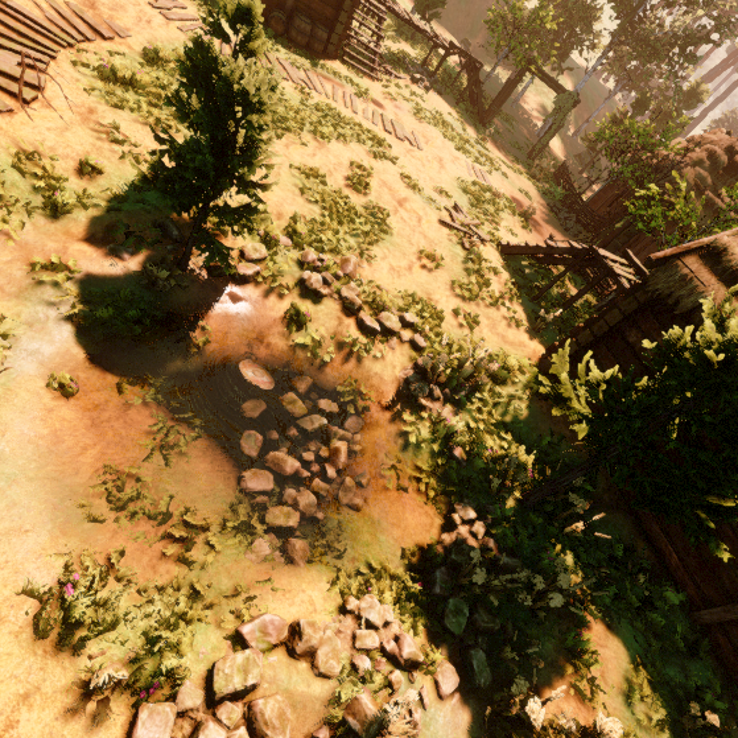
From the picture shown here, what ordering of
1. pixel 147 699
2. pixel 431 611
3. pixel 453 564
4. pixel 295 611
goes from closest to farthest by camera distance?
1. pixel 147 699
2. pixel 295 611
3. pixel 431 611
4. pixel 453 564

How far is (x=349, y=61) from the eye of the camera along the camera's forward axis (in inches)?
715

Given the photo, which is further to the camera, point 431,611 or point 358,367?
point 358,367

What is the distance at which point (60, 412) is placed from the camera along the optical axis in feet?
18.5

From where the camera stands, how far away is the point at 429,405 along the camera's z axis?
30.2ft

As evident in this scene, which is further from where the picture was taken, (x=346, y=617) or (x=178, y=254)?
(x=178, y=254)

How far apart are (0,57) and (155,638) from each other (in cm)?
1082

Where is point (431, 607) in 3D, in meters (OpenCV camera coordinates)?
(0.99, 3.84, 6.68)

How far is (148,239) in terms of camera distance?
767cm

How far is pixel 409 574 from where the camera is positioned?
6.87 meters

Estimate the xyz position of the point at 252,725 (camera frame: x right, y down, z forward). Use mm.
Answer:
(-1276, 3912, 4462)

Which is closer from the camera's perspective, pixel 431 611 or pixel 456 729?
pixel 456 729

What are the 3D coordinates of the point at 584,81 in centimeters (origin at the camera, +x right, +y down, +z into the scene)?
(1487, -1988, 3043)

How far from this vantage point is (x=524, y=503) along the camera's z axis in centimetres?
848

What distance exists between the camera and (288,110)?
41.4 ft

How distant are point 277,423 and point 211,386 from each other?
1.39 meters

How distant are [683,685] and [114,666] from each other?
878 centimetres

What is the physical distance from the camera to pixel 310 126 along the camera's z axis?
12769 millimetres

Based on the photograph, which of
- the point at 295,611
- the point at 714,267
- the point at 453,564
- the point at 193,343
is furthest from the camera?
the point at 714,267

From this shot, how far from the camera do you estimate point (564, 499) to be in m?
8.87

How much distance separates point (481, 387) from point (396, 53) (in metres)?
20.7

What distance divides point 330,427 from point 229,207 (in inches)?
167

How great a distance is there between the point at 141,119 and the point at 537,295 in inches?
440
